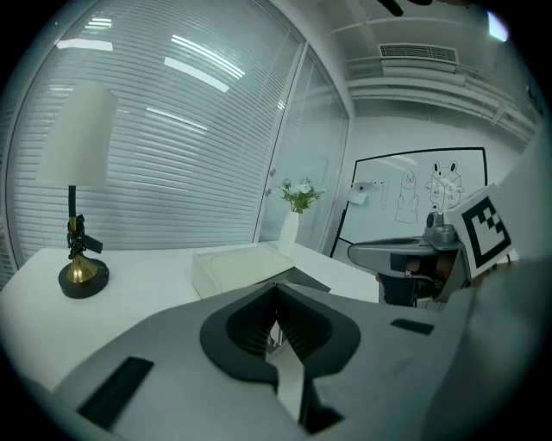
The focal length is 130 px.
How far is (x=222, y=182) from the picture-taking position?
1.650 feet

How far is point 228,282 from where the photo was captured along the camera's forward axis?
0.219 metres

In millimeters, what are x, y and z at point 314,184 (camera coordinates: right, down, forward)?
(324, -290, 1034)

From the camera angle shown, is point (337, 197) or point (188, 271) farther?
point (337, 197)

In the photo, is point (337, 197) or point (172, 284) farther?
point (337, 197)

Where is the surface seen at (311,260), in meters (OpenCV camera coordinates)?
(0.181, 0.203, 0.617)

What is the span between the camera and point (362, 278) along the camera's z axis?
50.3 centimetres

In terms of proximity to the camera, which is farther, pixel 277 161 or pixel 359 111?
pixel 359 111

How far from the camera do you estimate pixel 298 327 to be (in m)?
0.069

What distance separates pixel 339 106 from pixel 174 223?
5.910 ft

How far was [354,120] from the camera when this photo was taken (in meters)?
1.435

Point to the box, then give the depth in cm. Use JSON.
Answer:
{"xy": [237, 266], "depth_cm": 28.4}

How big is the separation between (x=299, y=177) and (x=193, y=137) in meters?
0.668

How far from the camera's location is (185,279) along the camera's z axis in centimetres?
27.7

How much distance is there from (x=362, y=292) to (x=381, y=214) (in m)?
0.857

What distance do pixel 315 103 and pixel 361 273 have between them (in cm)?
120.1

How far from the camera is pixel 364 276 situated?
21.07 inches

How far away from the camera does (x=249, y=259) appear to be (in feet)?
1.087
